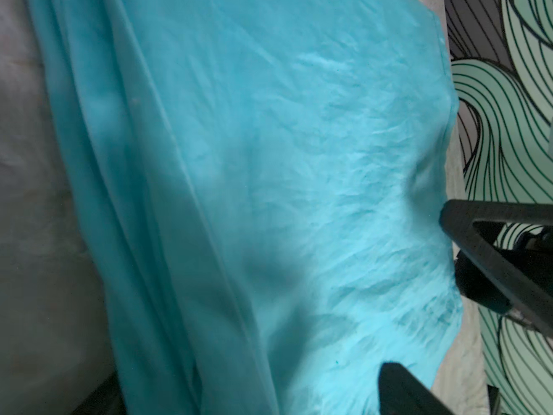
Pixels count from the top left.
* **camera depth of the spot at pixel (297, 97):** 10 cm.
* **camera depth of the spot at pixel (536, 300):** 15 cm.
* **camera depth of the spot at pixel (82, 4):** 7 cm.
